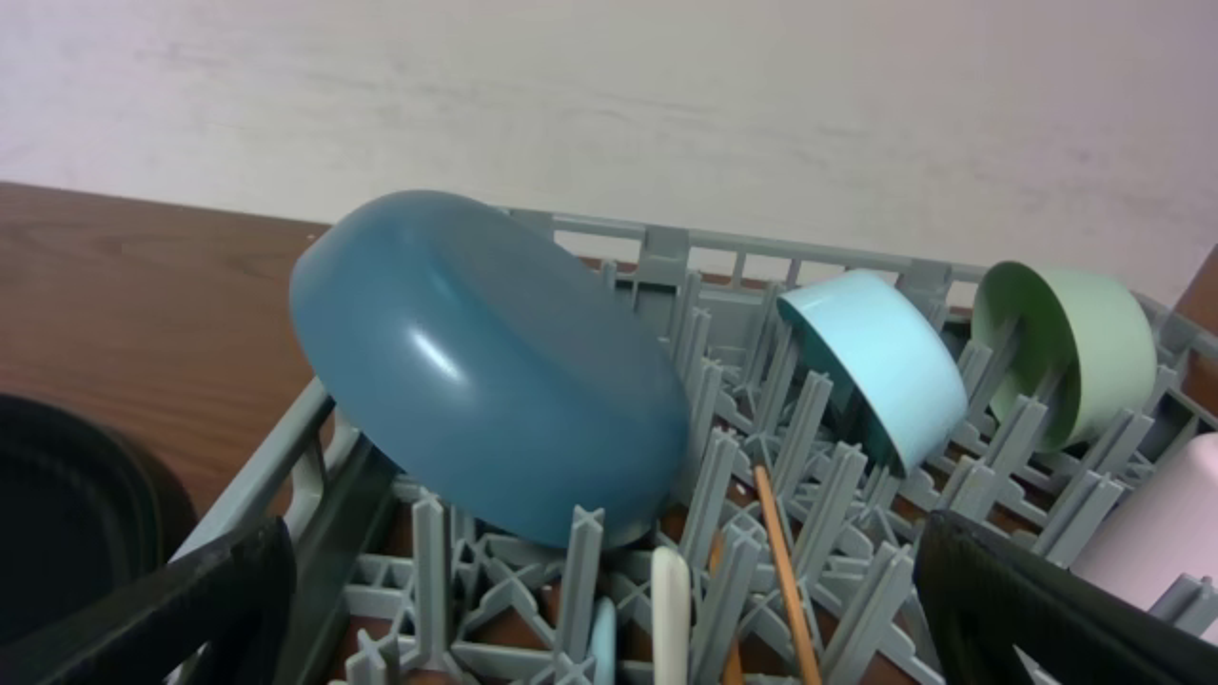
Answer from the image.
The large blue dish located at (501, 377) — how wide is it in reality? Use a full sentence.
The width across the large blue dish located at (501, 377) works out to 17 cm.
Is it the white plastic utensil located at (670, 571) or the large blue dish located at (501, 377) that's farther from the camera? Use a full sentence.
Out of the white plastic utensil located at (670, 571) and the large blue dish located at (501, 377), the one further from the camera is the white plastic utensil.
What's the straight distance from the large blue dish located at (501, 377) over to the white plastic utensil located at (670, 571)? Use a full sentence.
The distance separating the large blue dish located at (501, 377) and the white plastic utensil located at (670, 571) is roughly 12 cm.
